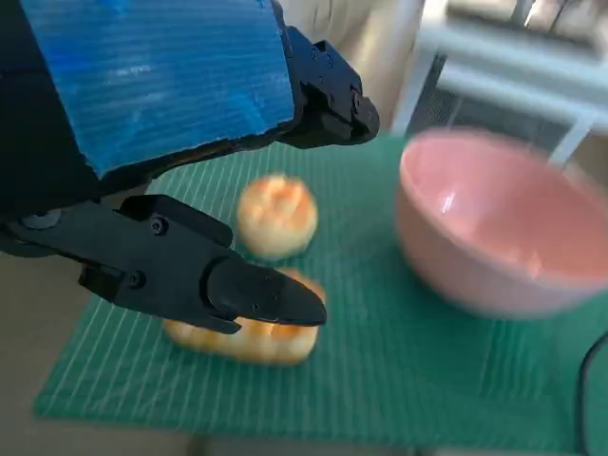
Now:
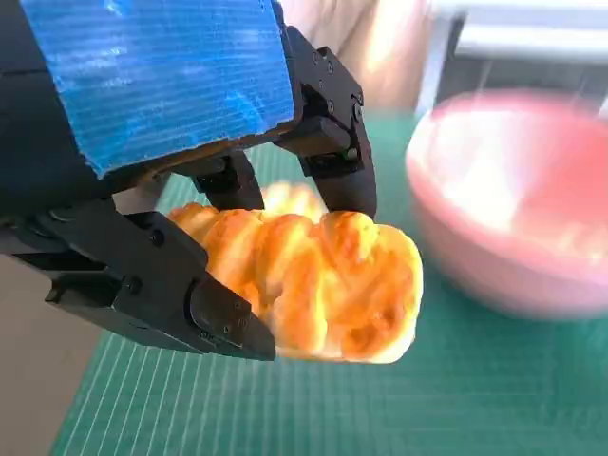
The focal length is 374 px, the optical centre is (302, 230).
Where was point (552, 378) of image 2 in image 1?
[490, 364]
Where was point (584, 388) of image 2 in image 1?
[513, 374]
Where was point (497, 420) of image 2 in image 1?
[442, 390]
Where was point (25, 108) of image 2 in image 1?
on the gripper
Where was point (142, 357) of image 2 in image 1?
hidden
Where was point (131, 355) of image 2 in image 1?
hidden
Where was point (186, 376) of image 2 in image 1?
hidden
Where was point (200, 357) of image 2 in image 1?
hidden
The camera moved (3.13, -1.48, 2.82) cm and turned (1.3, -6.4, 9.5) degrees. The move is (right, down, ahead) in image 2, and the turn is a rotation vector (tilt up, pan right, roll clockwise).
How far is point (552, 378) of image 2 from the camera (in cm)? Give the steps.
Same point in image 1: (490, 364)
Lens distortion: small
With the camera's turn undone = (490, 364) rotated by (-1.3, 6.4, -9.5) degrees = (570, 344)
Parallax in y = 344 - 378 = -34 px
Pixels from centre = 344 - 230 = 114 px
Depth = (focal length * move down - pixels from centre * move ahead) / parallax = (374 * (-1.48) - 114 * 2.82) / (-34) = (-553.52 - 321.48) / (-34) = -875 / (-34) = 25.7 cm
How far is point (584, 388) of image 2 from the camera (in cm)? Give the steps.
Same point in image 1: (513, 374)
Lens distortion: small
With the camera's turn undone = (513, 374) rotated by (-1.3, 6.4, -9.5) degrees = (598, 352)
Parallax in y = 352 - 388 = -36 px
Pixels from centre = 352 - 230 = 122 px
Depth = (focal length * move down - pixels from centre * move ahead) / parallax = (374 * (-1.48) - 122 * 2.82) / (-36) = (-553.52 - 344.04) / (-36) = -897.56 / (-36) = 24.9 cm
